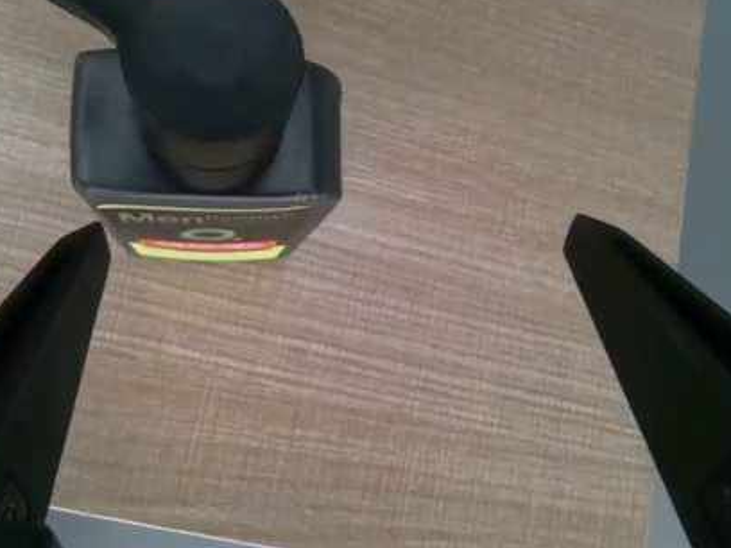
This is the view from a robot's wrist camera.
Operator: Give the pixel coordinates of a dark pump bottle.
Robot: (x=205, y=119)
